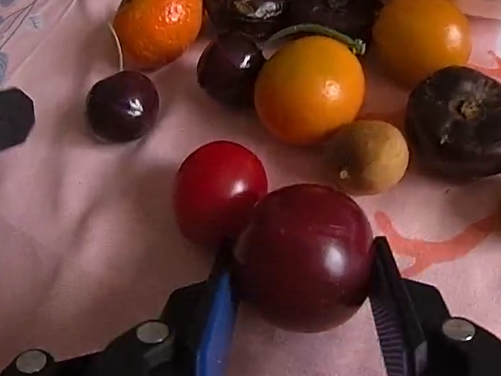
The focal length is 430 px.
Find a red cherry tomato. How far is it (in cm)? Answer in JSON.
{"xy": [222, 178], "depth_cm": 12.0}
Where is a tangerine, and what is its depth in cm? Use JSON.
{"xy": [158, 23], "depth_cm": 16.1}
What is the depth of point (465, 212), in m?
0.13
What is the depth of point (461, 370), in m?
0.07
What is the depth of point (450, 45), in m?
0.14
